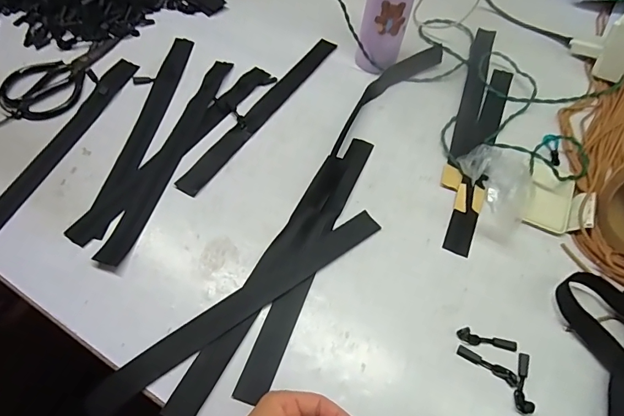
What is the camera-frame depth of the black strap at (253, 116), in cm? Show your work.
Edge pixels: (182, 191), (332, 44)
True span parallel to the image plane ≈ 30.0 cm
Span in the image = √((332 - 182)² + (191 - 44)²) = 210 px
Focal length ≈ 420 px
Depth = focal length × true span / span in the image = 420 × 30.0 / 210 = 60.0 cm
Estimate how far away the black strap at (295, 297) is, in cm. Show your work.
Edge pixels: (356, 140), (243, 403)
True span parallel to the image plane ≈ 33.1 cm
Span in the image = √((356 - 243)² + (403 - 140)²) = 286 px
Depth = focal length × true span / span in the image = 420 × 33.1 / 286 = 48.6 cm
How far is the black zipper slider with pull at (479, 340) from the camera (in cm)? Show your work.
Edge pixels: (456, 332), (516, 351)
True span parallel to the image plane ≈ 6.6 cm
Span in the image = √((516 - 456)² + (351 - 332)²) = 63 px
Depth = focal length × true span / span in the image = 420 × 6.6 / 63 = 44.0 cm
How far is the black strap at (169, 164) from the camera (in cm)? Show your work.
Edge pixels: (229, 64), (104, 265)
True span parallel to the image plane ≈ 31.1 cm
Span in the image = √((229 - 104)² + (265 - 64)²) = 237 px
Depth = focal length × true span / span in the image = 420 × 31.1 / 237 = 55.1 cm
